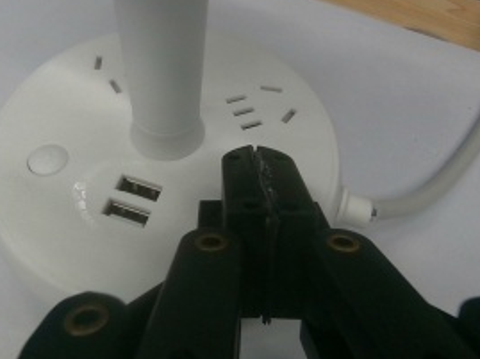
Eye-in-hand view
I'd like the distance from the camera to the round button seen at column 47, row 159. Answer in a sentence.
The camera is separated from the round button seen at column 47, row 159 by 12.0 centimetres.
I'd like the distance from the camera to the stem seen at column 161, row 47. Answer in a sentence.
The camera is separated from the stem seen at column 161, row 47 by 9.0 centimetres.
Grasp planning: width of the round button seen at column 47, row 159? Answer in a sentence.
A gripper closing on the round button seen at column 47, row 159 needs an opening of about 1.2 centimetres.
